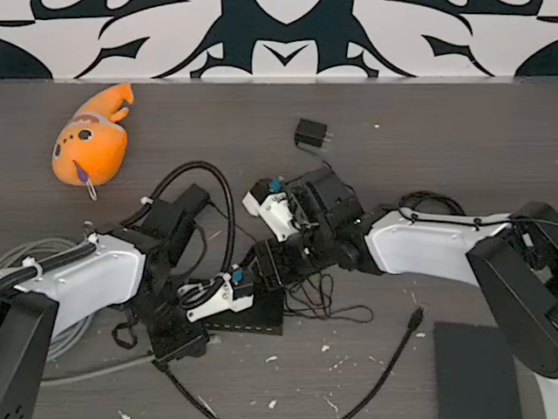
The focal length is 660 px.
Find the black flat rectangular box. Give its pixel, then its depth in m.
(479, 403), 0.858 m
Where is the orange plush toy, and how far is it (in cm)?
(91, 149), 103.3 cm
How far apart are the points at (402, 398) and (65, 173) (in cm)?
59.6
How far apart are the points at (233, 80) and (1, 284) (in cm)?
82.8
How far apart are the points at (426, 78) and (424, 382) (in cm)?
61.9
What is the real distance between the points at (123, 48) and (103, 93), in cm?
11.5
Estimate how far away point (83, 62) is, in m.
1.26
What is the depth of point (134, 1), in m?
1.15
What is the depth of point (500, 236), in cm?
59.7
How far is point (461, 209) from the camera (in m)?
1.05
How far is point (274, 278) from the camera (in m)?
0.87
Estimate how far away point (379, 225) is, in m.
0.74
